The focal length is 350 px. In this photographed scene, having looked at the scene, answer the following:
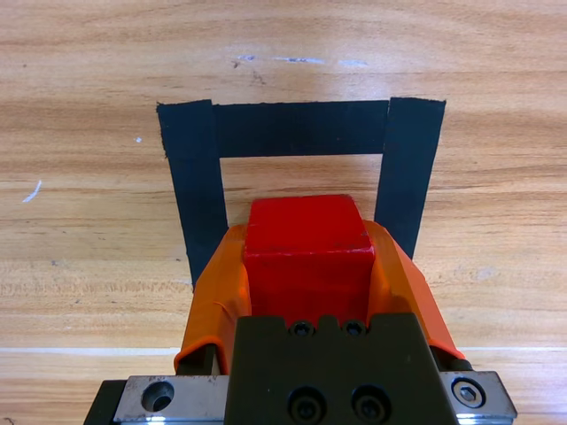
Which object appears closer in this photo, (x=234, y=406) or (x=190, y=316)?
(x=234, y=406)

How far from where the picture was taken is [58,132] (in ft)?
0.425

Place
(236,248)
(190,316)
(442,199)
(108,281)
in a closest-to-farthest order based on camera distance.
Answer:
1. (190,316)
2. (236,248)
3. (442,199)
4. (108,281)

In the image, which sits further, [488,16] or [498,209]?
[498,209]

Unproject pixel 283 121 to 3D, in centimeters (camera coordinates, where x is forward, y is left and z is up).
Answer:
(12.7, 0.0, 3.4)

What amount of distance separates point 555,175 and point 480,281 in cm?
5.6

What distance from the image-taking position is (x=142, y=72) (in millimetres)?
119

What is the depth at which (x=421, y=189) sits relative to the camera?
14.0 cm

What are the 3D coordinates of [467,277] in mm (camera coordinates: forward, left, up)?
(162, -87, -29)

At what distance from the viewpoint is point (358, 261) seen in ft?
0.355

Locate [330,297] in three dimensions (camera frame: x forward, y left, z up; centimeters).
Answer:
(11.5, -1.6, -2.7)

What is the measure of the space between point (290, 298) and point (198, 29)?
0.304 feet

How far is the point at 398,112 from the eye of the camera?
0.124 m

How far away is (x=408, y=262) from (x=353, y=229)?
20 millimetres

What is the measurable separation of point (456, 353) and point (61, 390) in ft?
0.753

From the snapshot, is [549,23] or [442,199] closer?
[549,23]

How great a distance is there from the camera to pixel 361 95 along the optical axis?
12.2 cm

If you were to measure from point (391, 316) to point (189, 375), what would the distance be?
0.161ft

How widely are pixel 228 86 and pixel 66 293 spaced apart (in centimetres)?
13.1

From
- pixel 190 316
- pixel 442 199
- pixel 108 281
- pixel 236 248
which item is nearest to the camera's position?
pixel 190 316

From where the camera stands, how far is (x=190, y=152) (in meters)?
0.133

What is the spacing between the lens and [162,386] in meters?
0.077

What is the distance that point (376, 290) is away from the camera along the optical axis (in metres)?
0.106
